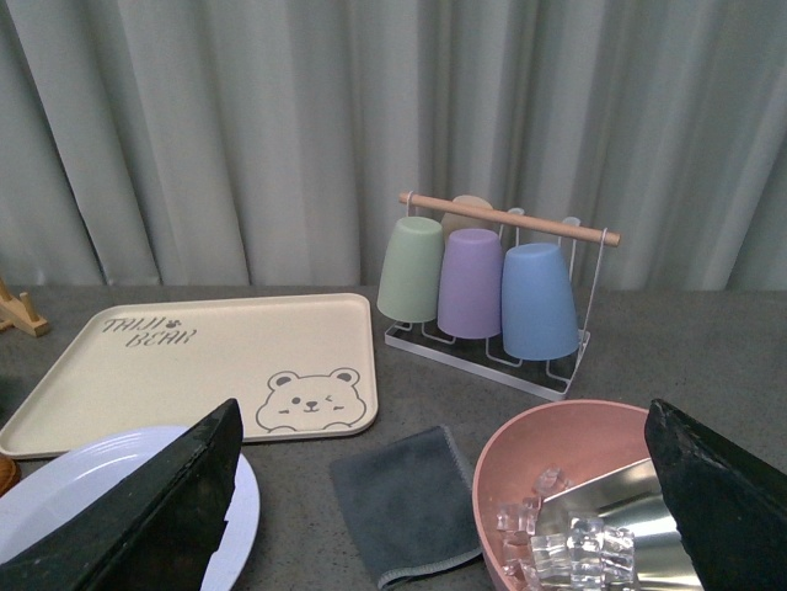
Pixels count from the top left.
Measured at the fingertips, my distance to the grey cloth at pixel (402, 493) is 35.8cm.
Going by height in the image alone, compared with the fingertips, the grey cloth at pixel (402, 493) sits lower.
